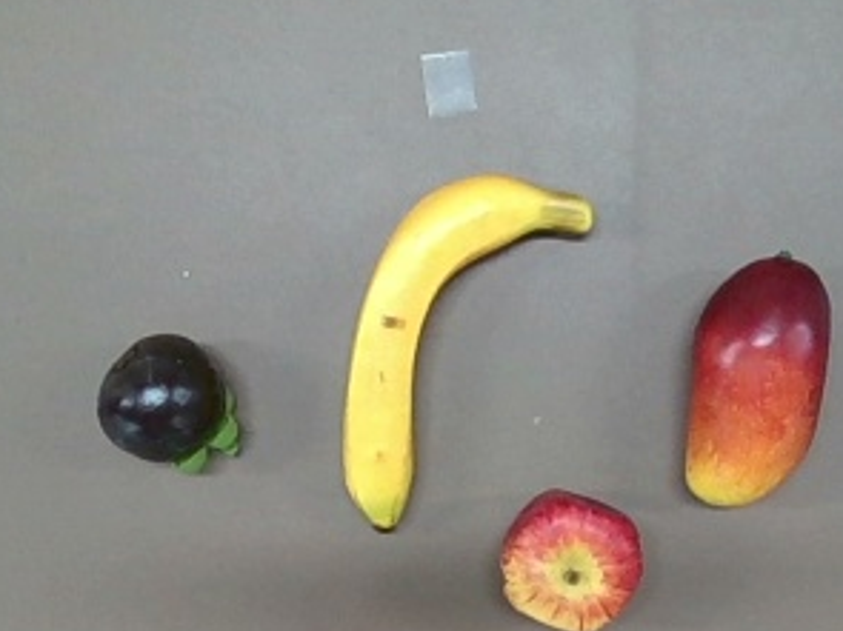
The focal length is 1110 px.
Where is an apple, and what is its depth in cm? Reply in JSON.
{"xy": [572, 563], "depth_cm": 51.8}
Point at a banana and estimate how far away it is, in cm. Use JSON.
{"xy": [407, 332], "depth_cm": 53.1}
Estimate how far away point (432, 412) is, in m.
0.571
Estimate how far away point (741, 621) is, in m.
0.582
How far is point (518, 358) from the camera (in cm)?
56.5
